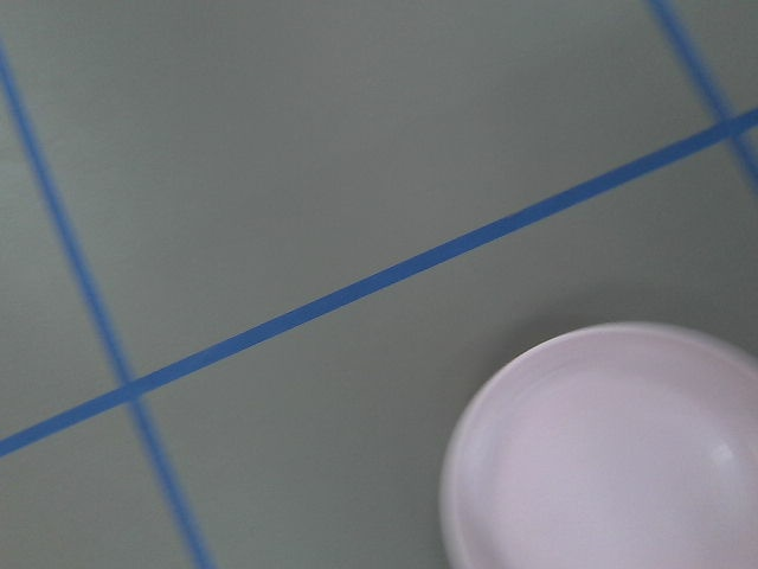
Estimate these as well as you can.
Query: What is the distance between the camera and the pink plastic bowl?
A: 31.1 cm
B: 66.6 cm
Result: A
